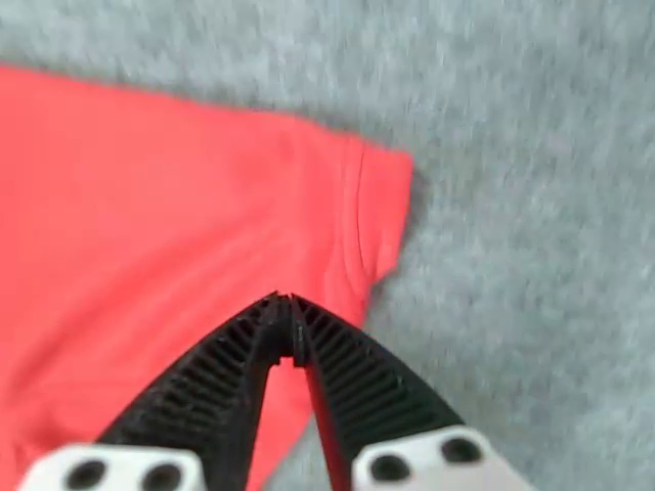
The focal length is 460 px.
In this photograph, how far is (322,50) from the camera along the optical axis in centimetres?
18.2

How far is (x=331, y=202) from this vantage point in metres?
0.179

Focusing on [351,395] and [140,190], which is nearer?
[351,395]

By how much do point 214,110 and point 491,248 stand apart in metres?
0.130

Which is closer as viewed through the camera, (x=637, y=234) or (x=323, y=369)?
(x=323, y=369)

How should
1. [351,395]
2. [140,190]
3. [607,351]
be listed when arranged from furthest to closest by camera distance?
[607,351], [140,190], [351,395]

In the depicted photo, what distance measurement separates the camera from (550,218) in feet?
0.658

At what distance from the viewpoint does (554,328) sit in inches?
8.45

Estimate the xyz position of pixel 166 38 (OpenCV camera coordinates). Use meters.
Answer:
(-0.059, -0.077, 0.179)

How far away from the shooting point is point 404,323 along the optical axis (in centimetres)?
21.3

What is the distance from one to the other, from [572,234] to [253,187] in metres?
0.139

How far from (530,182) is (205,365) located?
0.157 metres

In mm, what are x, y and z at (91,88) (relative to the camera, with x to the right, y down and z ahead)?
(-89, -58, 181)

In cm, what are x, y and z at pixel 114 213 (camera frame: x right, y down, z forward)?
(-8.0, -1.0, 18.1)

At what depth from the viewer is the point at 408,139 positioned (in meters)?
0.192

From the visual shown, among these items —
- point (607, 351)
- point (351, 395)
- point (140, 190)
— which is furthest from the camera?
point (607, 351)

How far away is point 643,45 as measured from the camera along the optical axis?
0.607 feet

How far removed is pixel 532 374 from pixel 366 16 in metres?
0.176

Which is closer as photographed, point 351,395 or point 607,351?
point 351,395

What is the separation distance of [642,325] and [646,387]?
3.4 centimetres

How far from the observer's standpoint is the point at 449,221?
200mm

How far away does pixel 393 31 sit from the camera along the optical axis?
18.1 centimetres

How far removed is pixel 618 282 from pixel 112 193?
22.0cm
